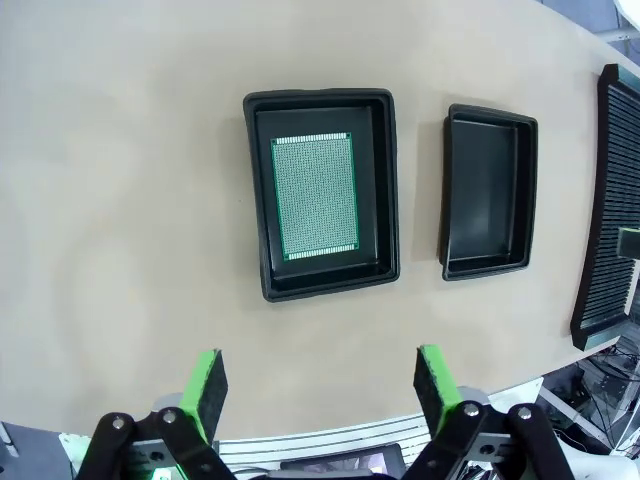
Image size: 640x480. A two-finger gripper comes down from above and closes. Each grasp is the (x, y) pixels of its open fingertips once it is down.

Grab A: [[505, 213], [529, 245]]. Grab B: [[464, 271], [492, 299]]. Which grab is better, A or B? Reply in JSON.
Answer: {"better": "A", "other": "finger_hits_object"}

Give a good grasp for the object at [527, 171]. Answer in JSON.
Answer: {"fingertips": [[423, 215], [457, 218]]}

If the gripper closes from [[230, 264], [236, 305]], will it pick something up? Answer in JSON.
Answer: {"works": false, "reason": "misses"}

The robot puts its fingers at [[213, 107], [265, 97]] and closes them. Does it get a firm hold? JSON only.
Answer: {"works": false, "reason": "finger_hits_object"}

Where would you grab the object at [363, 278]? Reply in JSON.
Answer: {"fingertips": [[232, 209], [282, 199]]}

